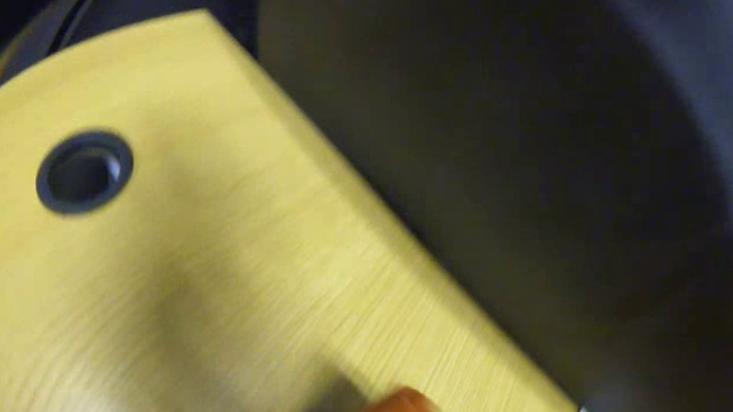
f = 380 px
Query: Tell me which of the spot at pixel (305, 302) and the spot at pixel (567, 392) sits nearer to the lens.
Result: The spot at pixel (305, 302).
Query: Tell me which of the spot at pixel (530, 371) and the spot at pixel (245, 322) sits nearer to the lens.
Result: The spot at pixel (245, 322).
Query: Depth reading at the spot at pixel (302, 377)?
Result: 0.16 m.
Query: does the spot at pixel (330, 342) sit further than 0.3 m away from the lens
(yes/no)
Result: No.
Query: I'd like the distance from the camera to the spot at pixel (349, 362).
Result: 0.18 m.
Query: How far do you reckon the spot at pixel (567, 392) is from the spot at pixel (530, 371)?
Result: 0.05 m.
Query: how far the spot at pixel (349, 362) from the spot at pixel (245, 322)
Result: 0.06 m.
